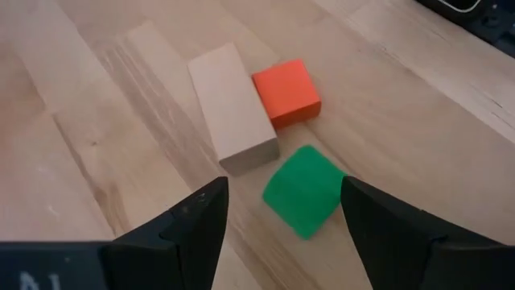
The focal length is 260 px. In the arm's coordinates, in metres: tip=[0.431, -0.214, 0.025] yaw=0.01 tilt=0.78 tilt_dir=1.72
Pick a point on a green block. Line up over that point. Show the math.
Green block: pixel (303, 192)
Going straight down, the gripper lands at: (284, 195)
Offset right in the picture ≈ 0.008 m
Offset up in the picture ≈ 0.001 m
Picture right, in the arm's axes = (cos(yaw), sin(yaw)) = (cos(0.01), sin(0.01)) = (1.000, 0.010)
Picture up, in the arm's axes = (-sin(yaw), cos(yaw)) = (-0.010, 1.000)
Move = offset right * picture right + offset up * picture up = 0.008 * (1.000, 0.010) + 0.001 * (-0.010, 1.000) = (0.008, 0.001) m
Target = tip + move = (0.431, -0.214) + (0.008, 0.001) = (0.439, -0.213) m
Distance to move = sqrt(0.008^2 + 0.001^2) = 0.008 m
Lined up already (within 0.02 m)? 0.008 < 0.02, so yes
